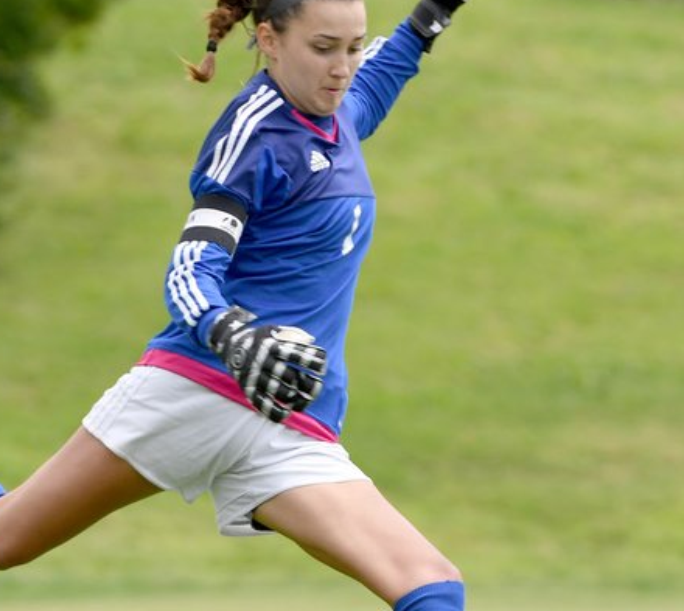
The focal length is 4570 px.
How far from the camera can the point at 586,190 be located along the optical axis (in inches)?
2000

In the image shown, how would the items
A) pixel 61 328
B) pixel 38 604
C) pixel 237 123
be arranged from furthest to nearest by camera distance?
pixel 61 328, pixel 38 604, pixel 237 123

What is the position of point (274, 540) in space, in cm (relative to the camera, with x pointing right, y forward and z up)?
(-58, 3900, -200)

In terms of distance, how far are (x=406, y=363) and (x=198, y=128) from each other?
927 centimetres

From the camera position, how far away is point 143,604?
3195 cm

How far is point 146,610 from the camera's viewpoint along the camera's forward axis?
3077 centimetres

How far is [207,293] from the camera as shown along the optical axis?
1133 cm

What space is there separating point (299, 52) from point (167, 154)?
40415 mm

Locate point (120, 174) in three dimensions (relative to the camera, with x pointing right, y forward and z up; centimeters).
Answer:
(-249, 5139, 147)

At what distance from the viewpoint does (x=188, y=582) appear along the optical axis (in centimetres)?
3546

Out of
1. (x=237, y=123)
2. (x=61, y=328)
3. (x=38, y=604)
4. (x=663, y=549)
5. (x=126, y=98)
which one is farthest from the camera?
(x=126, y=98)

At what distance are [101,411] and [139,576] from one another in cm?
2412

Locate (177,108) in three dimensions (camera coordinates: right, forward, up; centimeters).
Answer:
(-193, 5395, 233)

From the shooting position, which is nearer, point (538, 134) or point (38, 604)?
point (38, 604)

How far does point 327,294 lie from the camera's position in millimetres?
11972

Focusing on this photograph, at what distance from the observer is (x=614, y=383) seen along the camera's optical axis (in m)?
43.8

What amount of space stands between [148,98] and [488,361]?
10627 mm

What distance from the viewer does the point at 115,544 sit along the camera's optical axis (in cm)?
3745

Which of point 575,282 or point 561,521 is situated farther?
point 575,282

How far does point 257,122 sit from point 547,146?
40.7m

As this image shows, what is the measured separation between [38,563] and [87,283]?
10.6 meters

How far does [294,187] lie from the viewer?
11765 mm

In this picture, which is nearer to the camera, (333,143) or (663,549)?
(333,143)
